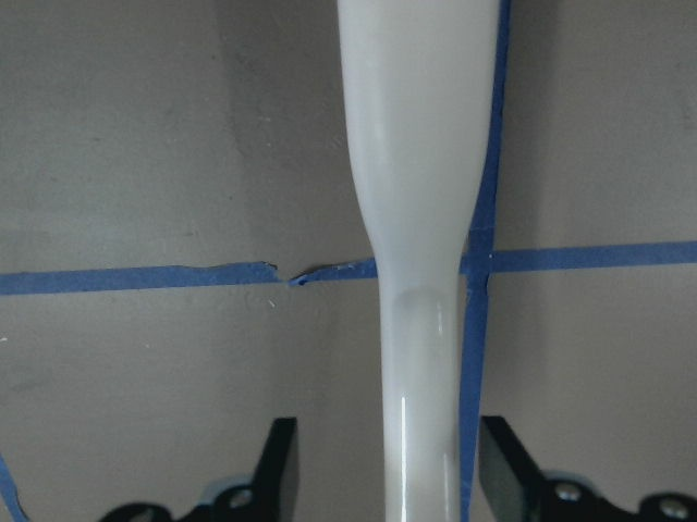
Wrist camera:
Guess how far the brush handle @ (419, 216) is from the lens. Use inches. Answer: 5.5
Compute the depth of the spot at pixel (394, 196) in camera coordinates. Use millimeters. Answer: 138
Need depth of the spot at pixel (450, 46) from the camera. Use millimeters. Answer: 122
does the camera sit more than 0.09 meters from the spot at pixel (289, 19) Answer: yes
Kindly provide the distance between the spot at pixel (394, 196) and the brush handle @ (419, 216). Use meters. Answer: 0.009
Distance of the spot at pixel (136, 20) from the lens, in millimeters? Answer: 167
